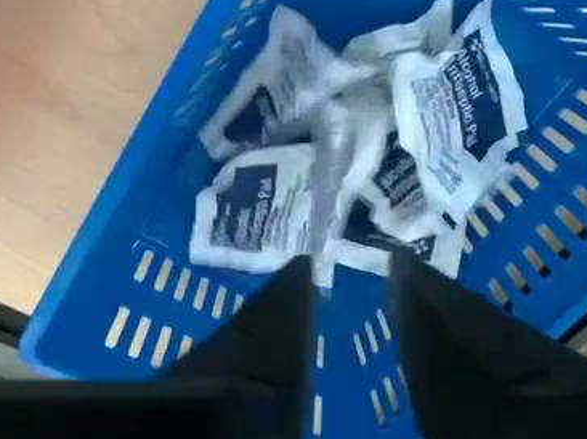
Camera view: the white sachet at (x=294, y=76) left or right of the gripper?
left
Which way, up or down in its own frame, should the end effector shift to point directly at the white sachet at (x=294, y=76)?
up
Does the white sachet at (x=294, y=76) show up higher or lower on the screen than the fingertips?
higher
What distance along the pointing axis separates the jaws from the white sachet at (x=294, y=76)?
52 millimetres
